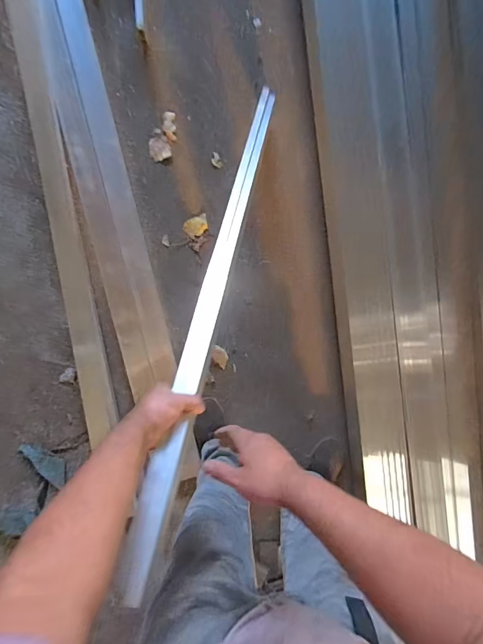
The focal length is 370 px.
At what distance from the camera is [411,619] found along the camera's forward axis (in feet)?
1.22

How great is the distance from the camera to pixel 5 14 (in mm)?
1138

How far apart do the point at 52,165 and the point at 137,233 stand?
31.8 cm

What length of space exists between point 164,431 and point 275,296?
71.2 centimetres

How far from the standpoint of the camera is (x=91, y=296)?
3.821 feet

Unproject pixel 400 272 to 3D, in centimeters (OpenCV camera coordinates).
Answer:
(48.4, -15.1, 113.9)

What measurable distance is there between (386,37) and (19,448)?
5.532 feet

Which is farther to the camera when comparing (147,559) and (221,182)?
(221,182)

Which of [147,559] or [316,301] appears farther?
[316,301]

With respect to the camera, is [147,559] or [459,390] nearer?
[147,559]

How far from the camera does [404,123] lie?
3.652 feet

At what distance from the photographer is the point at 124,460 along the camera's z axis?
480 mm

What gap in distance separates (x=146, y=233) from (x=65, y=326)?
39.5cm

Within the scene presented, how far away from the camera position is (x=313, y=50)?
3.608 ft

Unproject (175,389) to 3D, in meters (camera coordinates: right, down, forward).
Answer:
(-0.108, 0.110, 0.613)

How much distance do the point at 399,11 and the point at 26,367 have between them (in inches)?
61.84

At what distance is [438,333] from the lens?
1167mm

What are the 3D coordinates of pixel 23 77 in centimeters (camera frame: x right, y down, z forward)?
(-66.1, -74.0, 113.0)

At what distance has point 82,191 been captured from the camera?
45.27 inches

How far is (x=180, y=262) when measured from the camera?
1.20 metres

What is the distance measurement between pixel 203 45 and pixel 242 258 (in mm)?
672
